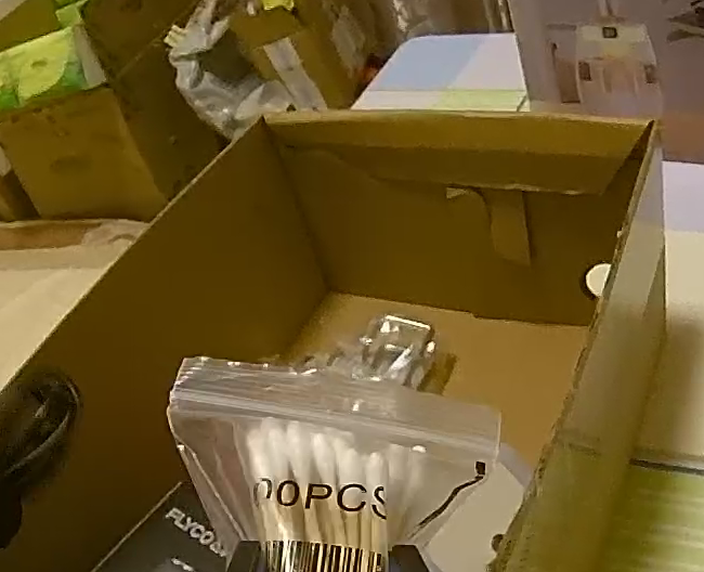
Q: Give me the range from the camera to point x=484, y=12.
A: about 166 cm
Q: point x=440, y=156 vs point x=370, y=60, which is further away
A: point x=370, y=60
Q: Work out how far point x=392, y=421 is from the camera's viewpoint.
A: about 15 cm
Q: From the camera's point of view, is point x=101, y=83 or point x=28, y=196 farther away?
A: point x=28, y=196
Q: What's the z-distance of point x=212, y=120 from the camera?
A: about 119 cm
Q: how far away is point x=101, y=83 from point x=440, y=156
A: about 85 cm
Q: What's the as-the-crow-flies distance from point x=212, y=120 to point x=392, y=421?
A: about 110 cm
